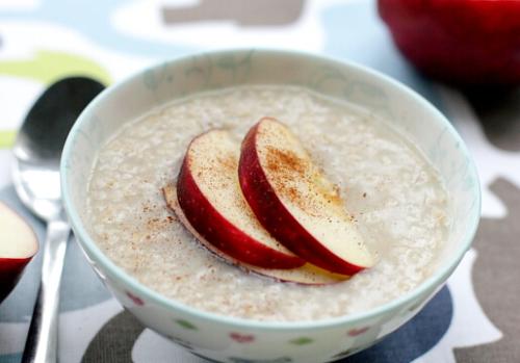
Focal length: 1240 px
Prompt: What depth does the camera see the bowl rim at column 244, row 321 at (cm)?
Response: 38.5

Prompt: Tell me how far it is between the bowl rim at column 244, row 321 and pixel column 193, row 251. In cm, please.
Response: 5.3

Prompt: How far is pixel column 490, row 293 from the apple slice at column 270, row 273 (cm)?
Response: 11.2

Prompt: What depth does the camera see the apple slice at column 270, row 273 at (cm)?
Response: 42.3

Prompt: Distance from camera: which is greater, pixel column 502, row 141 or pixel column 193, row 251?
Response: pixel column 502, row 141

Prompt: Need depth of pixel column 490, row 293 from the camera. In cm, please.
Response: 49.2

